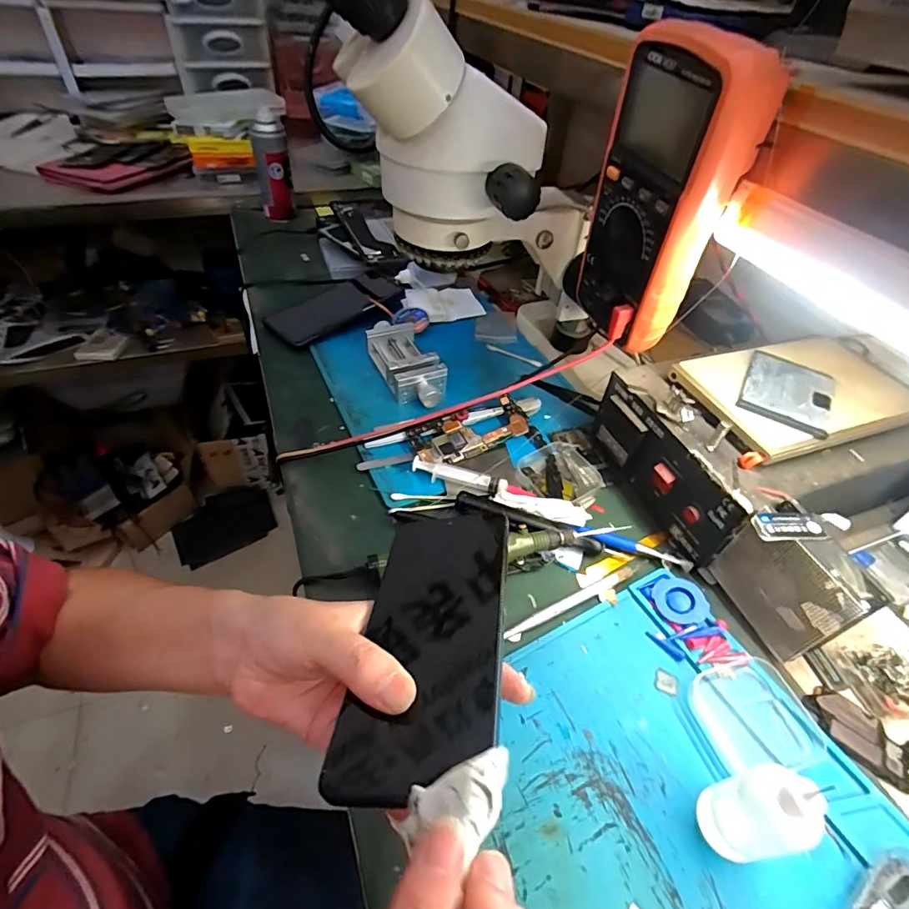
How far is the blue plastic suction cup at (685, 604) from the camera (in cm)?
36.3
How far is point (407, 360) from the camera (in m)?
0.52
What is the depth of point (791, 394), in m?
0.39
